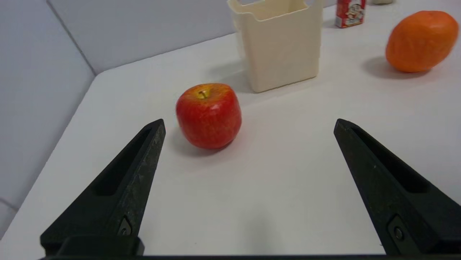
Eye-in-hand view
The physical width of the apple comes out to 7 centimeters.
